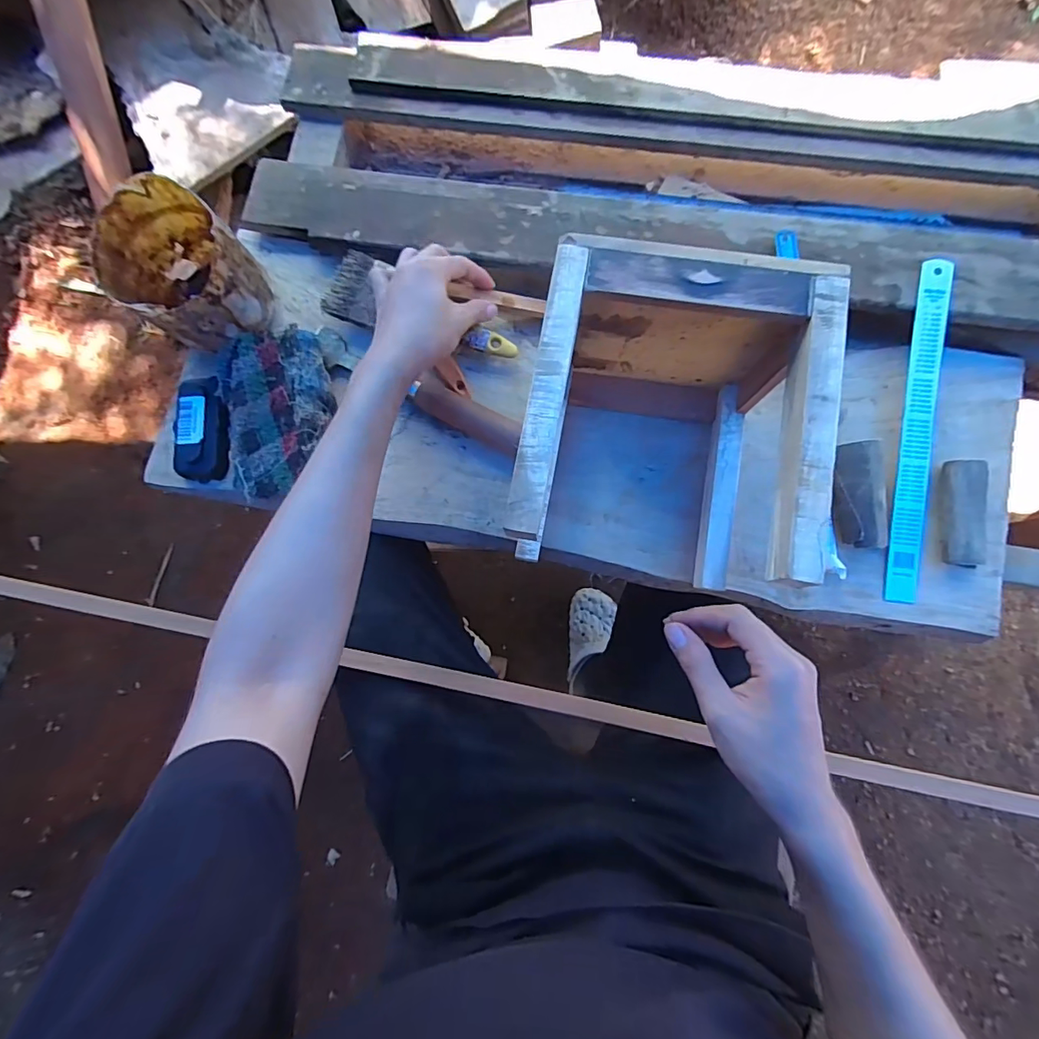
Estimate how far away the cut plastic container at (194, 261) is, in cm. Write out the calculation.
Opposite edges: (98, 212), (272, 324)
Real size ≈ 20.2 cm
Size in the image = √((272 - 98)² + (324 - 212)²) = 207 px
Focal length ≈ 490 px
Depth = focal length · real size / size in the image = 490 · 20.2 / 207 = 47.8 cm
